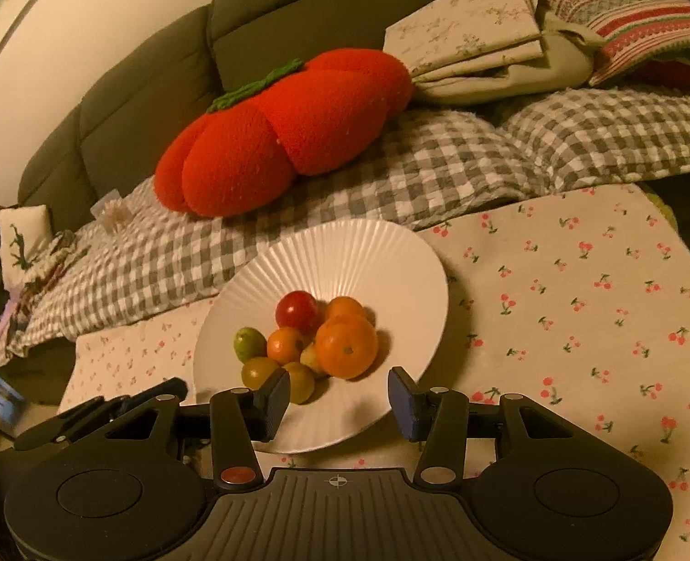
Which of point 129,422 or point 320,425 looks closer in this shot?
point 129,422

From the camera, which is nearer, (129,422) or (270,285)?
(129,422)

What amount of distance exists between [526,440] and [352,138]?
307mm

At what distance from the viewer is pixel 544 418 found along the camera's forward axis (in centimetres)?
7.1

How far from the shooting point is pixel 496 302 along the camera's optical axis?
241 millimetres

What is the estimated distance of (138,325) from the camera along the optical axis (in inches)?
16.18

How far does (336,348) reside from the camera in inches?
8.22

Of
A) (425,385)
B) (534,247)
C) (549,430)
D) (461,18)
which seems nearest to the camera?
(549,430)

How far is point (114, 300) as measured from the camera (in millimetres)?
417

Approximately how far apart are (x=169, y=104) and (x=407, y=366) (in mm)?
906

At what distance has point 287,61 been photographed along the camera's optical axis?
66.6cm

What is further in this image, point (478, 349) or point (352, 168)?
point (352, 168)

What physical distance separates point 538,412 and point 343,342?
5.65 inches

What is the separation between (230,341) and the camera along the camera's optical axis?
282 millimetres

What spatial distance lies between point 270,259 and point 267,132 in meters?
0.13

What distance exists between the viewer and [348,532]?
0.139 ft

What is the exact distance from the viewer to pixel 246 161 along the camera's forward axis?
1.007ft

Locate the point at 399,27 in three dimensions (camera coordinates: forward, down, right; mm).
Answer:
(510, -479, 104)

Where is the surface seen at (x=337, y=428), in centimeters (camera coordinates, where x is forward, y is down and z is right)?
(18.5, 8.5, -0.4)

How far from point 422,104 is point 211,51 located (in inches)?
24.68

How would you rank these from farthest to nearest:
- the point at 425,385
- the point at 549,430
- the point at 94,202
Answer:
1. the point at 94,202
2. the point at 425,385
3. the point at 549,430

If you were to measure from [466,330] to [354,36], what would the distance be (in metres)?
0.68

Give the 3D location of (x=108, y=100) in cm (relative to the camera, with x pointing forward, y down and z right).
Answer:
(76.6, -57.5, -73.5)
